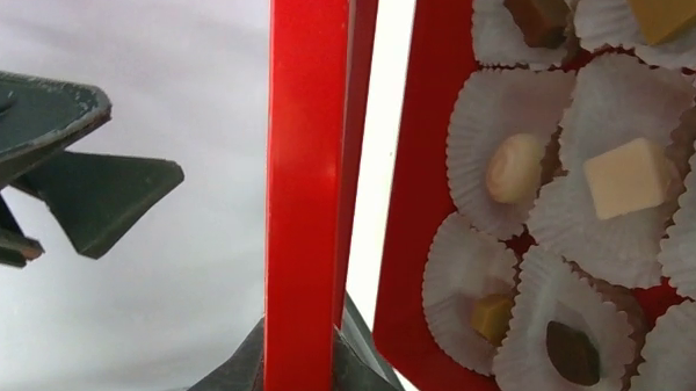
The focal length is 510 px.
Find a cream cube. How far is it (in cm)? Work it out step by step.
Location: (632, 174)
Endpoints: (623, 146), (640, 209)
Apparent size = √((640 − 623)² + (209 − 146)²) = 65 px
True size ≈ 2.9 cm
Depth = focal length × true size / apparent size = 510 × 2.9 / 65 = 22.8 cm
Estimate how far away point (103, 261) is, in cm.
55.5
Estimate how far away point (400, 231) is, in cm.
30.7
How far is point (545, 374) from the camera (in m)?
0.268
